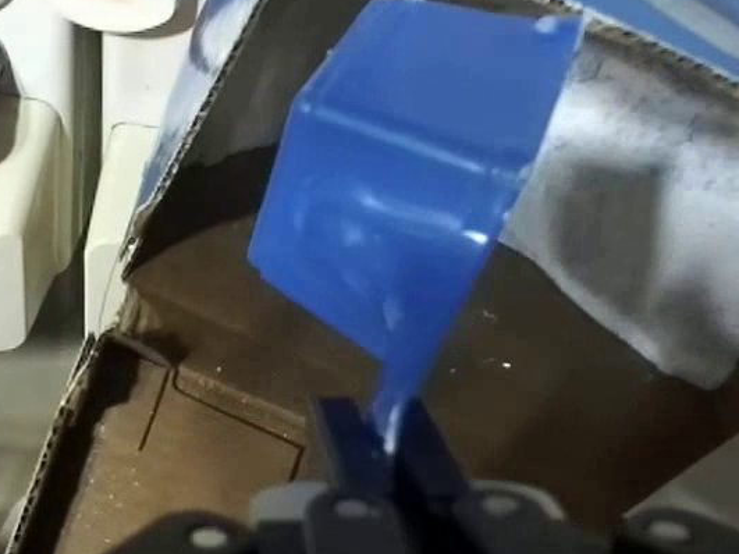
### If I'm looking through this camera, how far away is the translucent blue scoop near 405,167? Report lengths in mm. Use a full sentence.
The depth of the translucent blue scoop near 405,167 is 164 millimetres.

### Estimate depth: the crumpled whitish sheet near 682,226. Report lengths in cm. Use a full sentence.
The z-distance from the camera to the crumpled whitish sheet near 682,226 is 51.6 centimetres.

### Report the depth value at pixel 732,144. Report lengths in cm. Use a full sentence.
From the lens, pixel 732,144 is about 49.4 centimetres away.

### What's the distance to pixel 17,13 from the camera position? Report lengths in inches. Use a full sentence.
From the lens, pixel 17,13 is about 22.5 inches away.

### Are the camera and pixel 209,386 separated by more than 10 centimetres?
Yes

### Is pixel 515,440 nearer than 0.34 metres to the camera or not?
No

